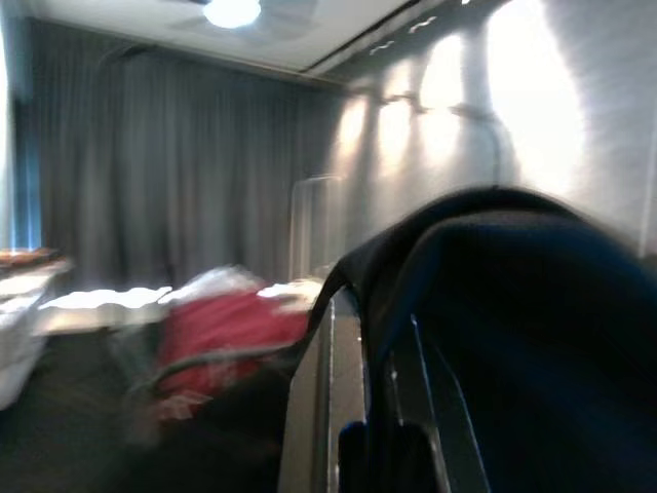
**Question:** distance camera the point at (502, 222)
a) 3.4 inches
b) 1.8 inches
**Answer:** a

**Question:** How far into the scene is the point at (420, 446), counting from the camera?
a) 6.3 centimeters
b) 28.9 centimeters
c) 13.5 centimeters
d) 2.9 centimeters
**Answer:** a

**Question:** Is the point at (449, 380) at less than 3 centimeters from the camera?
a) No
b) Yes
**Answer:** a

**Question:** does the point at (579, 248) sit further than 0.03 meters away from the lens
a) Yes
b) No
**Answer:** a

